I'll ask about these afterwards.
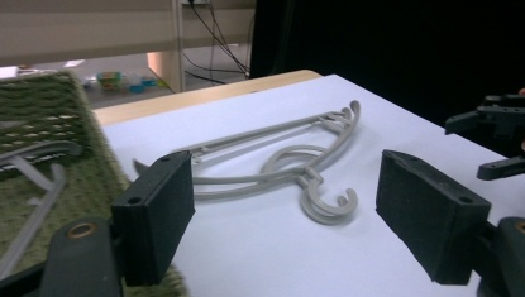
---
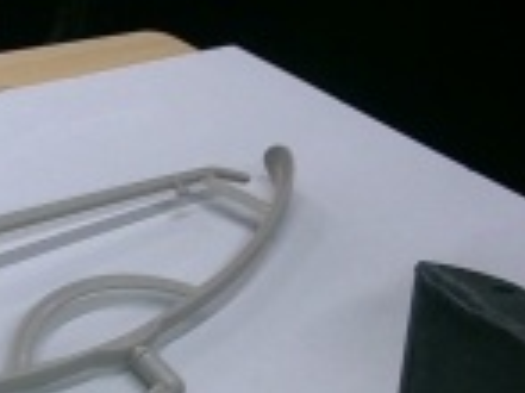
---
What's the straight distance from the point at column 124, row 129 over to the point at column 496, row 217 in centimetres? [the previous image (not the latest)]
57 cm
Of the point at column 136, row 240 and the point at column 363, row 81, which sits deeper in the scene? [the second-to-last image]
the point at column 363, row 81
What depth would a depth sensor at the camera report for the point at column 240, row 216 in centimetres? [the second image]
50 cm
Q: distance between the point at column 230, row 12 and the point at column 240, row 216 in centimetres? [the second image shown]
91 cm
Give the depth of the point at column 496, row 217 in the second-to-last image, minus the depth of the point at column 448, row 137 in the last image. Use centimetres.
-79 cm
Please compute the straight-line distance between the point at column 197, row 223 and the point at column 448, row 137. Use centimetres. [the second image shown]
76 cm
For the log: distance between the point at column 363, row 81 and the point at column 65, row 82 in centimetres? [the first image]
114 cm
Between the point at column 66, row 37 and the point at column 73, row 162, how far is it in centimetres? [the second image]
114 cm
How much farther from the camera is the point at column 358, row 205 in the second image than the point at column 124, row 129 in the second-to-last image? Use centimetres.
11 cm
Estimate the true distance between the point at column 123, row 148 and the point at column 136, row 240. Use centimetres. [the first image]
38 cm
